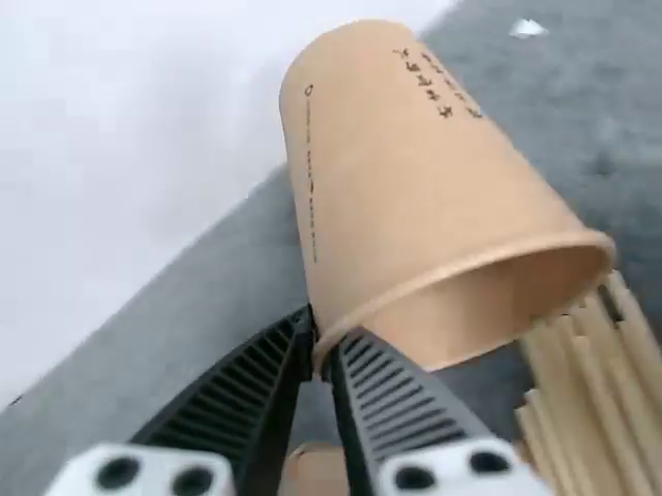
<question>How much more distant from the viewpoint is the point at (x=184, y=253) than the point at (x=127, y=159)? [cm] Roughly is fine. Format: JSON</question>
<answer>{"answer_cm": 6}</answer>
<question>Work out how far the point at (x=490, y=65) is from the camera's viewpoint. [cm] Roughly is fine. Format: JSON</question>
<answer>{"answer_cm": 23}</answer>
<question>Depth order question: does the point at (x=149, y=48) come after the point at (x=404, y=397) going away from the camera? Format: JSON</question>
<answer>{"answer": true}</answer>
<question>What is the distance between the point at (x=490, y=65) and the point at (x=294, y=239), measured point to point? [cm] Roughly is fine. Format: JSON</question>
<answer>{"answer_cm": 14}</answer>
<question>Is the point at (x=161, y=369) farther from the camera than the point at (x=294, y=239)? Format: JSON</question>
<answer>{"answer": true}</answer>
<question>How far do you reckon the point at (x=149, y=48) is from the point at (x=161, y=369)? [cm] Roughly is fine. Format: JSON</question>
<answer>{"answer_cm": 20}</answer>
